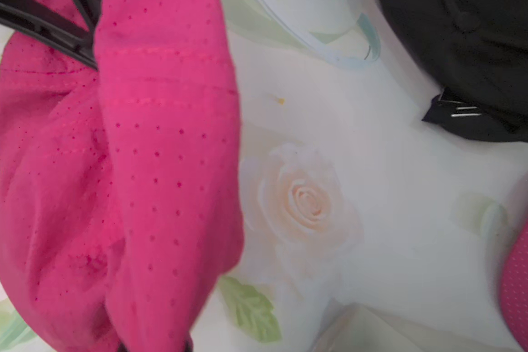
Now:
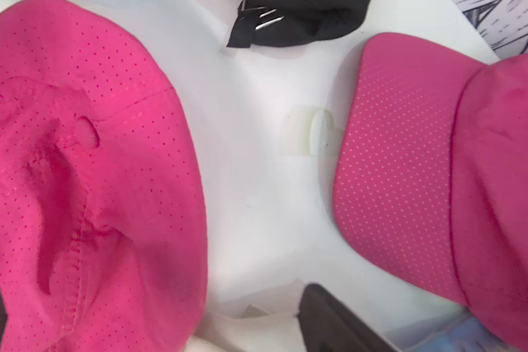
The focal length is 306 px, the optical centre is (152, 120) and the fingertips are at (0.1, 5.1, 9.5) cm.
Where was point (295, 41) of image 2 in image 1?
[488, 135]
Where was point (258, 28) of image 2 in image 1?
[453, 116]
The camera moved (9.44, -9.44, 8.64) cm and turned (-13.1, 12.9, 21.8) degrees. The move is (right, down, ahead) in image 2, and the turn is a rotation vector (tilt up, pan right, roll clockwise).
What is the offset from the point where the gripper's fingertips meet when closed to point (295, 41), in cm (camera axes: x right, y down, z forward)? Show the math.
Same point in image 1: (488, 135)
Lens distortion: small, but non-square pixels can throw off triangulation
Depth by eye ≈ 20.7 cm
Right of the camera ≈ 9.8 cm
Down from the camera ≈ -5.0 cm
From the fingertips = (right, down, depth) − fingertips = (9.8, -5.0, 20.7) − (0.1, 5.1, 9.5) = (9.7, -10.1, 11.2) cm
Between the fingers? no
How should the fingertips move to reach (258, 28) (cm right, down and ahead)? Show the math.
Same point in image 1: (453, 116)
Lens distortion: small
Without the rotation = (453, 116) rotated by (13.1, -12.9, -21.8) degrees = (324, -37)
Parallax in x = 324 − 258 = 66 px
Pixels from centre = 324 − 152 = 172 px
Depth = (focal length × move right − pixels from centre × move ahead) ÷ parallax = (306 × 9.44 − 172 × 8.64) ÷ 66 = (2888.64 − 1486.08) ÷ 66 = 1402.56 ÷ 66 = 21.3 cm
Right of the camera ≈ 7.4 cm
Down from the camera ≈ -5.9 cm
From the fingertips = (right, down, depth) − fingertips = (7.4, -5.9, 21.3) − (0.1, 5.1, 9.5) = (7.3, -11.0, 11.8) cm
Between the fingers? no
